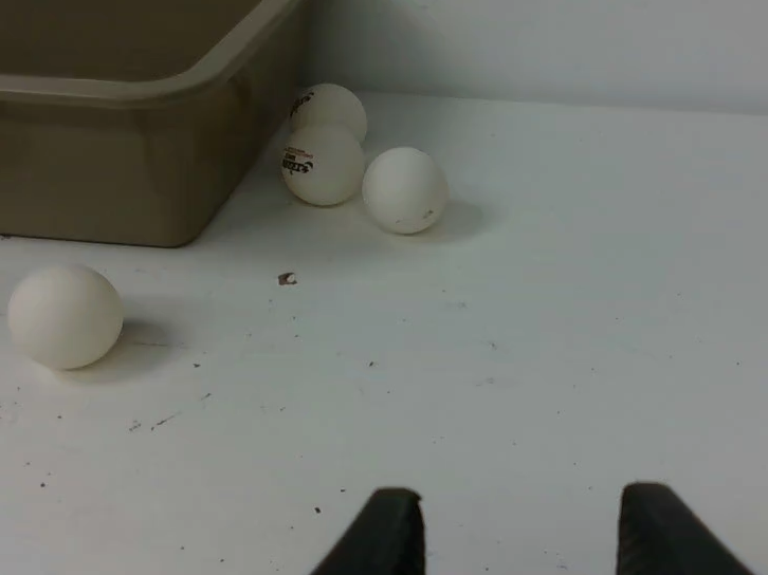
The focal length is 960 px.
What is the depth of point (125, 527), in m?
0.309
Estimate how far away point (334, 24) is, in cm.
57.3
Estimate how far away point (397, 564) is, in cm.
9.4
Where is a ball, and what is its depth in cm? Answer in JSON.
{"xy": [65, 311], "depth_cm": 34.9}
